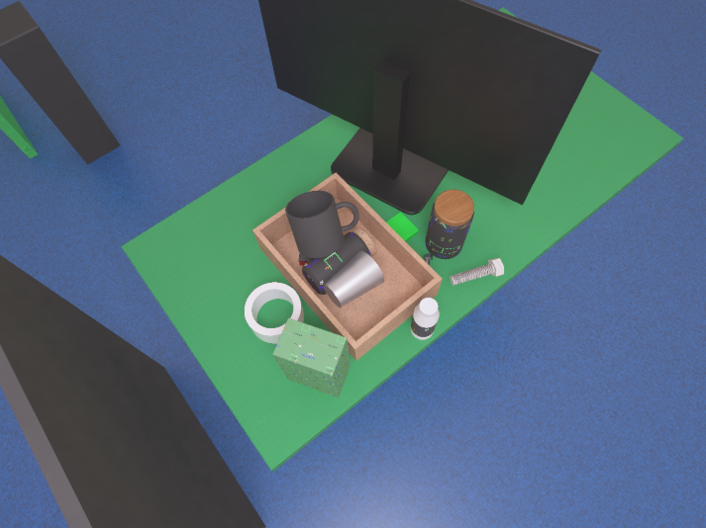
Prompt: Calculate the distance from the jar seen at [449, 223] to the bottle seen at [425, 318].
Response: 0.170 m.

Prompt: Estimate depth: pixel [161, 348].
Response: 1.592 m.

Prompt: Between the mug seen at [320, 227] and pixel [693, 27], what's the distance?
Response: 2.134 m.

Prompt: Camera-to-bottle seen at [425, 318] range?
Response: 0.845 m.

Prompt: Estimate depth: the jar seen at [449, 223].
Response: 0.877 m.

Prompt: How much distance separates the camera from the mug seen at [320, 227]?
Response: 0.881 m.

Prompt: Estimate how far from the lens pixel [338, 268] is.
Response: 0.925 m.

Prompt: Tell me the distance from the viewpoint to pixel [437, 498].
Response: 1.384 m.

